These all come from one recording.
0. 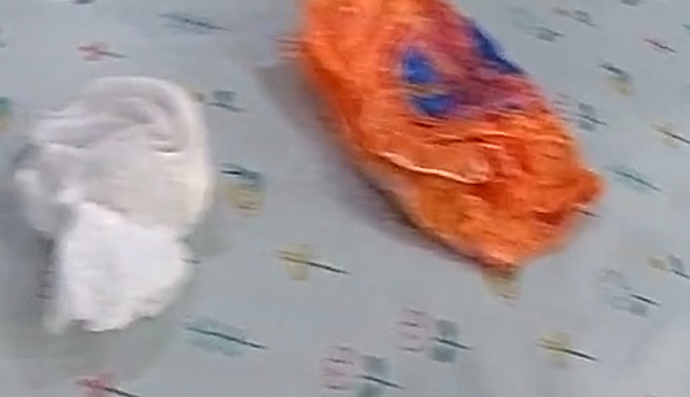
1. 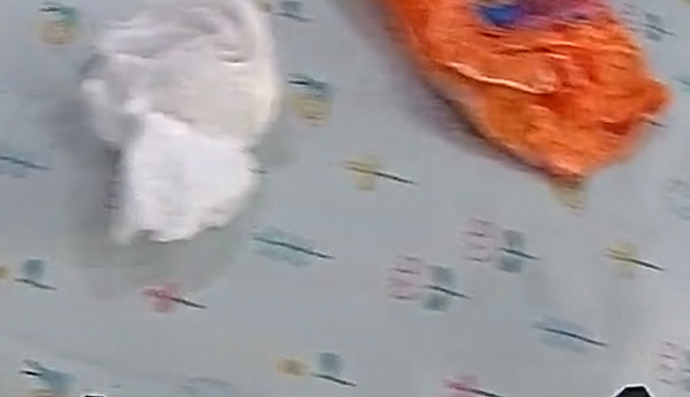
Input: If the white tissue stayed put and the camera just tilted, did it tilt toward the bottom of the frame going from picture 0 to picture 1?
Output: yes
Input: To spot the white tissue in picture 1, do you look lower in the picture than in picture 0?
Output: no
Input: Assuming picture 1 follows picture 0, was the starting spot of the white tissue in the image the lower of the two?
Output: yes
